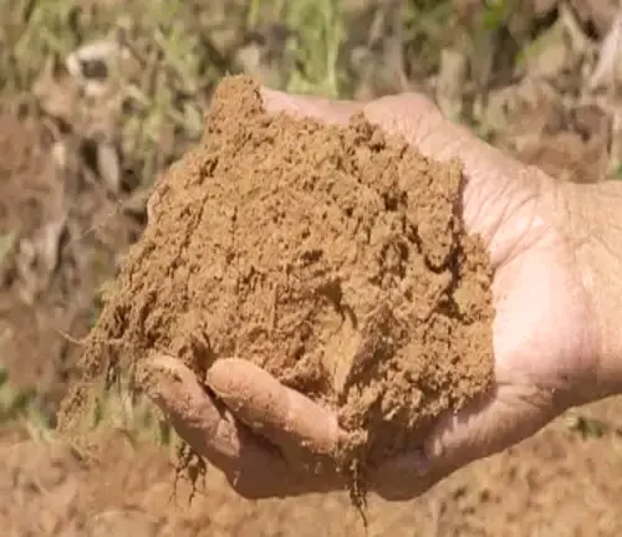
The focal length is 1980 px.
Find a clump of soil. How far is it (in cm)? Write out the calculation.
Position in the image: (310, 271)
Edges: (157, 208), (489, 346)
Size in the image = sqrt((489 - 157)^2 + (346 - 208)^2) = 360 px
Actual size: about 10.5 cm
Distance from the camera = focal length * actual size / size in the image = 1980 * 10.5 / 360 = 57.8 cm
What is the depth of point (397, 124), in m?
0.649
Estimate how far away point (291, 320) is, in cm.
57.2
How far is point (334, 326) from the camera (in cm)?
57.5
